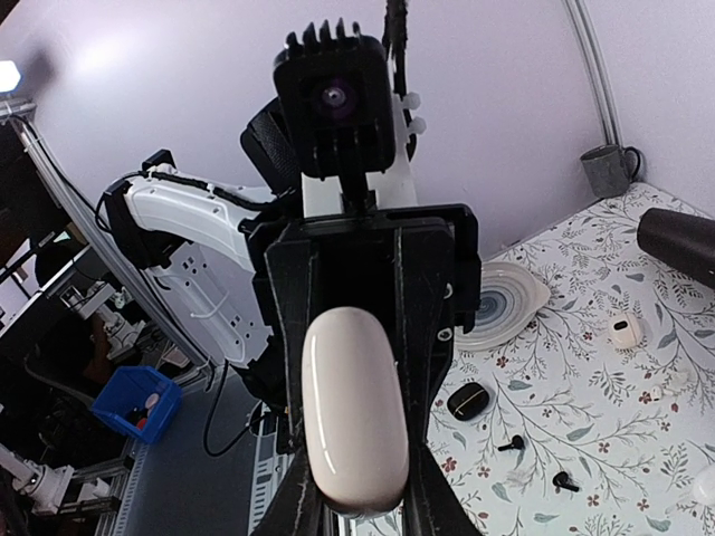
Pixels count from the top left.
What's the z-distance of the spot at pixel (508, 293) from the camera in cm? A rough figure will do. Digits only.
Answer:
58
Work out how far the spot at pixel (596, 450) is from the spot at pixel (401, 469). [cm] A rough figure will do. Digits only.
Answer:
39
From this vantage point, how far off is the spot at pixel (321, 463) in cm? A rough figure will do. Digits only.
Answer:
7
Estimate the depth separation of the spot at pixel (448, 389) relative to the spot at pixel (596, 450). [cm] A rough figure will do. Digits only.
Answer:
18
Depth comparison between the spot at pixel (85, 506) and the spot at pixel (401, 469): which is farther?
Answer:
spot at pixel (85, 506)
distance camera the spot at pixel (113, 142)
[cm] A rough figure will do. Digits only.
Answer:
57
